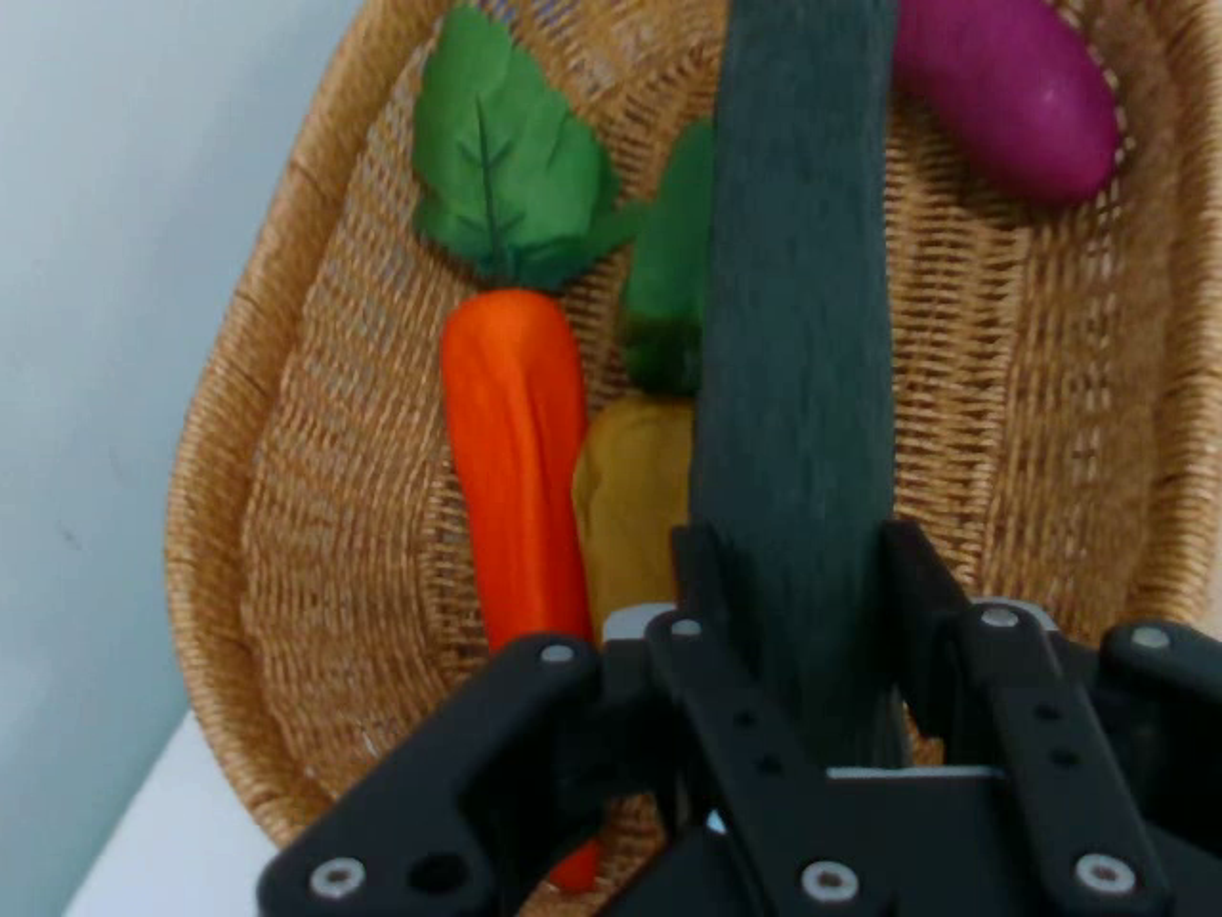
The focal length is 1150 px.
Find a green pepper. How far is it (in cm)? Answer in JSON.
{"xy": [669, 270], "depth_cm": 31.2}
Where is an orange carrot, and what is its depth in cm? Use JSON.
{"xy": [514, 461], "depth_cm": 32.1}
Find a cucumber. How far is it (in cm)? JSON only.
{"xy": [797, 323], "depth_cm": 19.8}
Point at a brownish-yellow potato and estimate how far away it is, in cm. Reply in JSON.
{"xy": [631, 507], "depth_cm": 29.7}
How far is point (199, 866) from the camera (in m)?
0.339
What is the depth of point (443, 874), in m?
0.106
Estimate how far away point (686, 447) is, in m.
0.303
